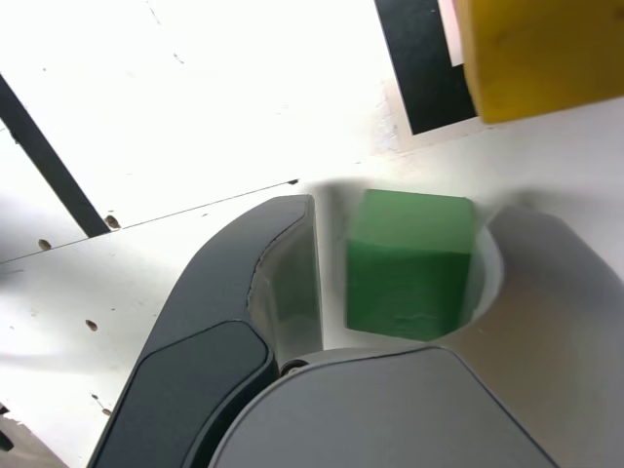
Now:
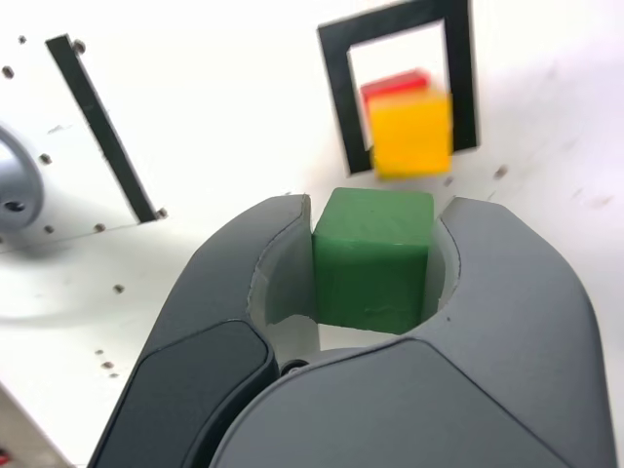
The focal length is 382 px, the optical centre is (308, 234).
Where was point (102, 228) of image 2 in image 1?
[48, 245]
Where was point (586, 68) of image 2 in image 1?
out of view
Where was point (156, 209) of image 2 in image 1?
[102, 217]
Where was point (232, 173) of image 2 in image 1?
[192, 148]
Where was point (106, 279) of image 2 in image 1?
[75, 312]
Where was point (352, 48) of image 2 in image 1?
out of view
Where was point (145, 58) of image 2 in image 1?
out of view
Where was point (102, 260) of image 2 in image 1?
[62, 288]
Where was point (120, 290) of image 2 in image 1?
[93, 326]
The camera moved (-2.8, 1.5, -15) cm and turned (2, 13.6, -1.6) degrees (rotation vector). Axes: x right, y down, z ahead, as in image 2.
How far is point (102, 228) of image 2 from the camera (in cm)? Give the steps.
In image 1: (48, 245)
Lens distortion: small
Without the rotation = (48, 245) rotated by (-2, -13.6, 1.6) degrees = (-115, 252)
Disparity in x = -115 - 102 = -217 px
Pixels from centre = -115 - 308 = -423 px
Depth = (focal length * move right - pixels from centre * move ahead) / disparity = (382 * (-2.8) - (-423) * (-15)) / (-217) = (-1069.6 - 6345) / (-217) = -7414.6 / (-217) = 34.2 cm
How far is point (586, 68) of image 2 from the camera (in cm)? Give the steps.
In image 1: out of view, so can't triangulate
Depth by eye ~ 24.7 cm
